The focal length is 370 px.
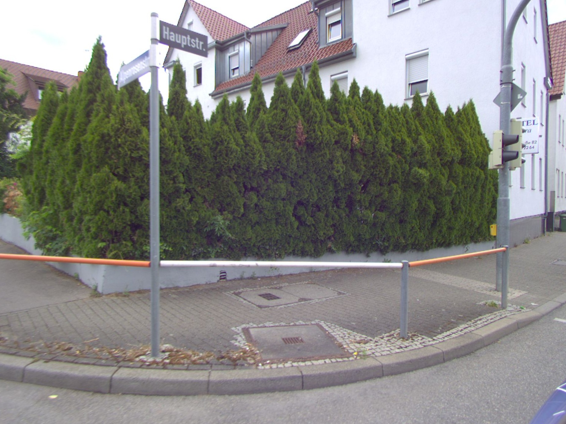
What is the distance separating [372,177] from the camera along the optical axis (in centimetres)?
761

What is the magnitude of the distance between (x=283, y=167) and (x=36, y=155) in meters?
4.48

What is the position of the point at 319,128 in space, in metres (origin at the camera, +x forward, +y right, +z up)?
(6.67, 0.66, 1.46)

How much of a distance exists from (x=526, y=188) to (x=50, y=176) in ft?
49.7

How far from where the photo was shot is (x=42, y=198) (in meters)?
6.59

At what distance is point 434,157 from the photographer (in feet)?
28.2

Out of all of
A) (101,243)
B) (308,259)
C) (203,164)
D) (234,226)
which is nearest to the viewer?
(101,243)

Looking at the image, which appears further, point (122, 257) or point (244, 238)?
point (244, 238)

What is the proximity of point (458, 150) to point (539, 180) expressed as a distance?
10.1m

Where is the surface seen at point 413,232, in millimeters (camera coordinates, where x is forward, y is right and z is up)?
(8468, 2969, -447)

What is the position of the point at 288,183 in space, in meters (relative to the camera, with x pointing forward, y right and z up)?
(6.59, 0.09, 0.50)

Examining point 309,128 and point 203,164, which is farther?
point 309,128

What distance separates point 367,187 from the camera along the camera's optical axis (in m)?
7.64

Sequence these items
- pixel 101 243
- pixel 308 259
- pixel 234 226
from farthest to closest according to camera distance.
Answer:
pixel 308 259, pixel 234 226, pixel 101 243

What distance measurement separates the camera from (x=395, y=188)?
25.5 feet

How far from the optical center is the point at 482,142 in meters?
9.66

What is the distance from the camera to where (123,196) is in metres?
5.02

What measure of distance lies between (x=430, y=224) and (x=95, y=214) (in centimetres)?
718

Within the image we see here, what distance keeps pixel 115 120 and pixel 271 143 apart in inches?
98.7

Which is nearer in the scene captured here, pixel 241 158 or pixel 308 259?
pixel 241 158

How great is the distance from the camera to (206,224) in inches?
226

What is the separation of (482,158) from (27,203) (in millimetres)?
10400

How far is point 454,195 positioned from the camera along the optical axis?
9.07m
